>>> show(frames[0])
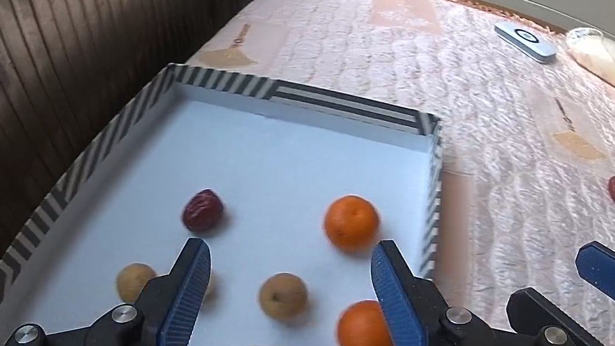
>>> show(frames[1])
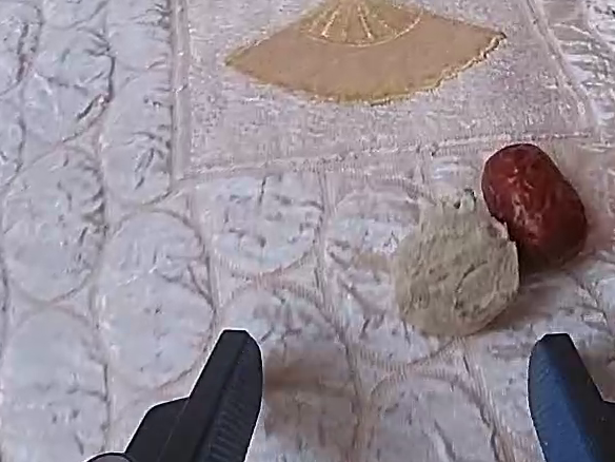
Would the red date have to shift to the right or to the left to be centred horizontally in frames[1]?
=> left
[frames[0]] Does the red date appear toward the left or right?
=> left
